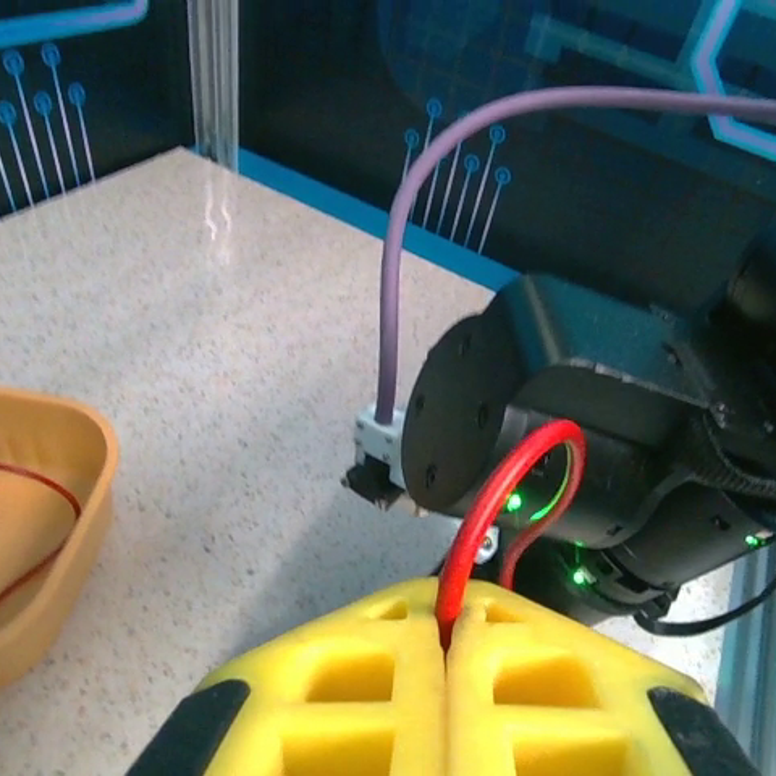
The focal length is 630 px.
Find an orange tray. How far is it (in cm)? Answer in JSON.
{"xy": [55, 437], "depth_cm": 38.1}
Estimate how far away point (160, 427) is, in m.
0.45
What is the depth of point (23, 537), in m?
0.37
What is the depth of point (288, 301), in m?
0.58
